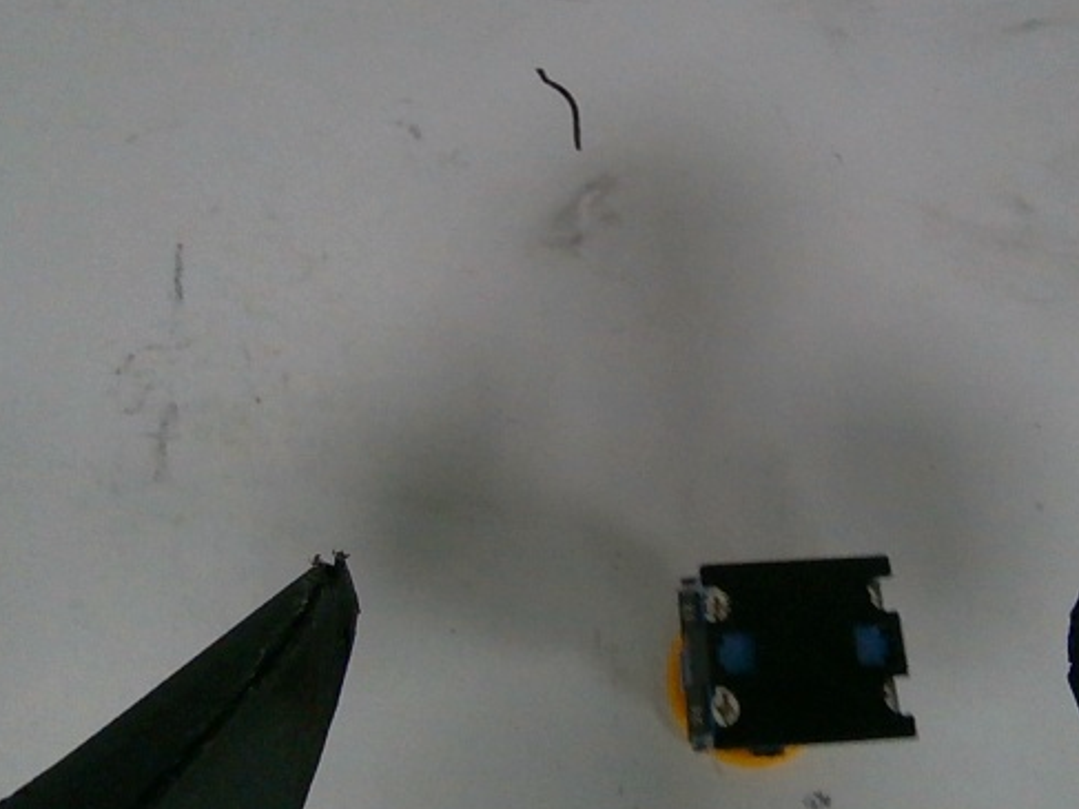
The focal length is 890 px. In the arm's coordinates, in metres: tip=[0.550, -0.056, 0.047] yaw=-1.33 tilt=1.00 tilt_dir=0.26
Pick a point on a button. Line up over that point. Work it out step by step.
Button: at (796, 654)
Spot straight below the gripper: (670, 657)
Gap right in the image ~ 0.019 m
Gap up in the image ~ -0.001 m
Image right, in the arm's axes = (cos(yaw), sin(yaw)) = (cos(-1.33), sin(-1.33)) = (0.238, -0.971)
Image up, in the arm's axes = (-sin(yaw), cos(yaw)) = (0.971, 0.238)
Move = gap right * image right + gap up * image up = 0.019 * (0.238, -0.971) + (-0.001) * (0.971, 0.238) = (0.004, -0.019) m
New position = tip + move = (0.550, -0.056) + (0.004, -0.019) = (0.554, -0.075) m
Length of the move = sqrt(0.004**2 + (-0.019)**2) = 0.019 m
Lined up before the move (within 0.02 m)? 0.019 < 0.02, so yes
